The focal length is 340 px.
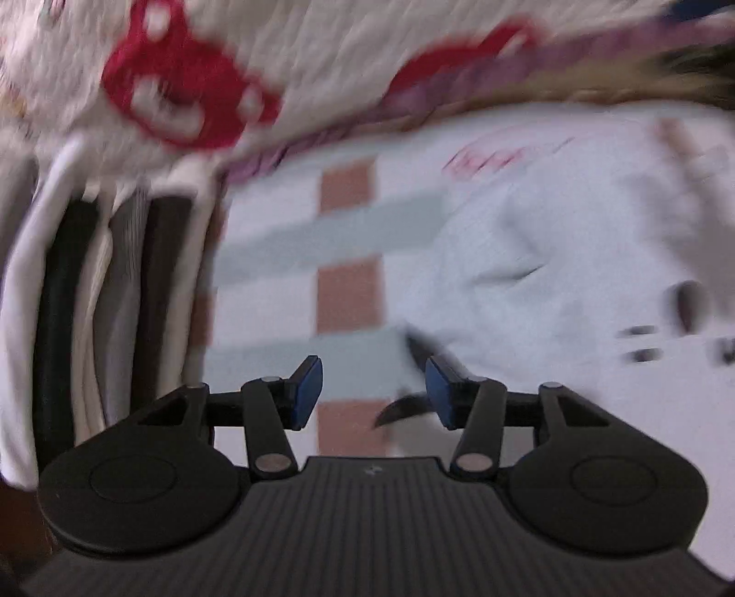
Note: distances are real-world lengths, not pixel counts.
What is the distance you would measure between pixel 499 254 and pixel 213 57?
14.24 inches

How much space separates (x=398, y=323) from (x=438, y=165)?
18.2cm

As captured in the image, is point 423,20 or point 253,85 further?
point 253,85

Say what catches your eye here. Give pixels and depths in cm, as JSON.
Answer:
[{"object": "pale white shirt", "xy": [542, 276], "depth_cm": 25.5}, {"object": "checked bed sheet", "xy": [349, 239], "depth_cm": 35.0}]

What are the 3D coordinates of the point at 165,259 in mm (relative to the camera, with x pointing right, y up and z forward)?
(-236, 31, 336)

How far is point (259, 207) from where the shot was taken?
0.406 m

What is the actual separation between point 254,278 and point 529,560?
14.52 inches

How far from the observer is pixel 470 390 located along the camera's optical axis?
10.3cm

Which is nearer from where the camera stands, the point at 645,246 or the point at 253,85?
the point at 645,246

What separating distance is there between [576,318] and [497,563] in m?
0.250

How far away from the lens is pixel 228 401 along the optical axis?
0.290ft

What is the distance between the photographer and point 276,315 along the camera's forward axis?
340mm

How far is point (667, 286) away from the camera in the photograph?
224 mm

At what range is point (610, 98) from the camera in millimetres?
315

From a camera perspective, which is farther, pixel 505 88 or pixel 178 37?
pixel 505 88

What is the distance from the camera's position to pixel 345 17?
0.261 metres

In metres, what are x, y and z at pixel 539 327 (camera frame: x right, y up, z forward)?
(0.133, -0.033, 0.248)

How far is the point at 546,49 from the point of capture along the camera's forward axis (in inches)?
10.74
